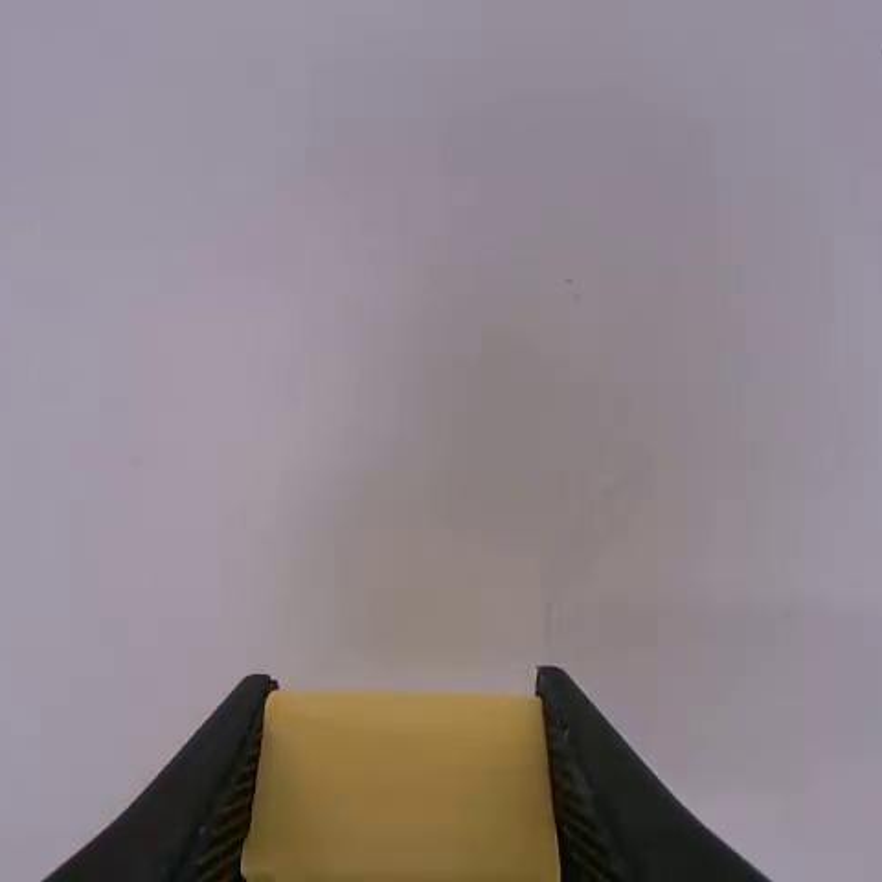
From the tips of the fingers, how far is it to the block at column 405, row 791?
The straight-line distance between the gripper tips and the block at column 405, row 791 is 1.9 centimetres.
